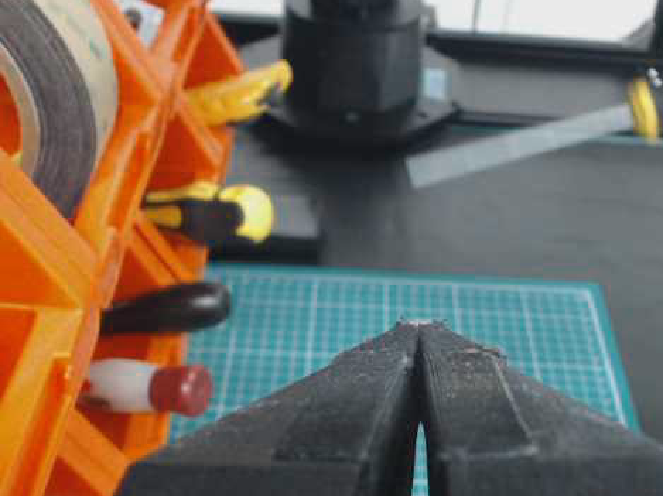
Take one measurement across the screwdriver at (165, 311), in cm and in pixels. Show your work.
Actual size ≈ 1.7 cm
Edges: (162, 289), (168, 331)
Size in the image = √((168 - 162)² + (331 - 289)²) = 42 px
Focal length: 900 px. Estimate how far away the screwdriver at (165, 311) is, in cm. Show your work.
Distance from the camera = focal length · actual size / size in the image = 900 · 1.7 / 42 = 36.4 cm
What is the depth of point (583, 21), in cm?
199.7
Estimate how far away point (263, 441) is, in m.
0.086
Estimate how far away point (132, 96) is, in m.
0.311
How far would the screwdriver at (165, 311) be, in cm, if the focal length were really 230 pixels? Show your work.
Distance from the camera = focal length · actual size / size in the image = 230 · 1.7 / 42 = 9.3 cm
